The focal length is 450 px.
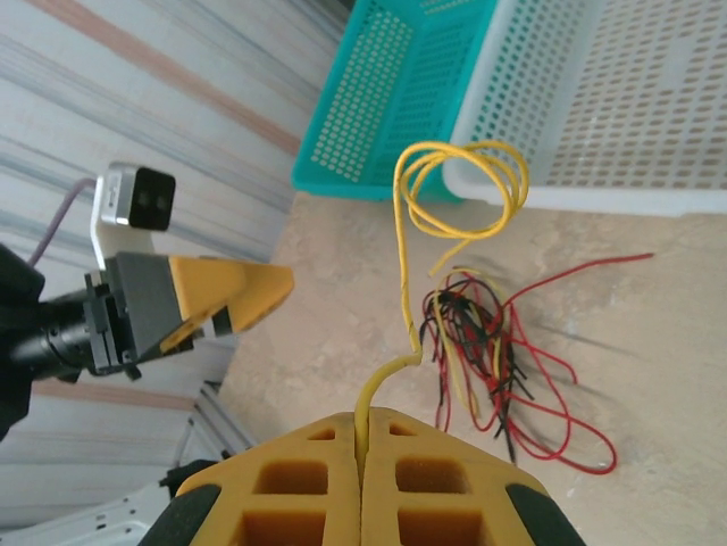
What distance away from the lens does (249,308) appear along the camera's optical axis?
0.332 meters

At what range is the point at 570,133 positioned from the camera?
1.458 ft

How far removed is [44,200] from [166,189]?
45.1 cm

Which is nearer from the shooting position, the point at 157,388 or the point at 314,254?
the point at 314,254

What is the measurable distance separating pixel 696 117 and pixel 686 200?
6.18 inches

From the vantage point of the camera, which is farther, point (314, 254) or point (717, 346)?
point (314, 254)

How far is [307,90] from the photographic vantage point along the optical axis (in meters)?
0.850

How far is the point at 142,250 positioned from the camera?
0.988ft

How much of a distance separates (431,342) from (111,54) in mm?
611

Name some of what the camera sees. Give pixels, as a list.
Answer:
- yellow cable (454, 182)

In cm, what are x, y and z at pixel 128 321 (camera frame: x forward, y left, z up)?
(25.1, 13.1, -2.9)

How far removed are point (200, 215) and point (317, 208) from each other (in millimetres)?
210

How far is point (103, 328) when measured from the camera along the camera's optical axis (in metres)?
0.255

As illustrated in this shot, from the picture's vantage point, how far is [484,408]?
1.410 feet

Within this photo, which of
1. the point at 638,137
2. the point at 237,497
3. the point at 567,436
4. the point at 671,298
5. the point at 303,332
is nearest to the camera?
the point at 237,497

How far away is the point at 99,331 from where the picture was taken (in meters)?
0.256

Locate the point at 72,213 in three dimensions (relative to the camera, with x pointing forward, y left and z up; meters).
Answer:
(0.658, 0.428, 0.084)

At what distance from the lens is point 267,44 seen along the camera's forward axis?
783mm
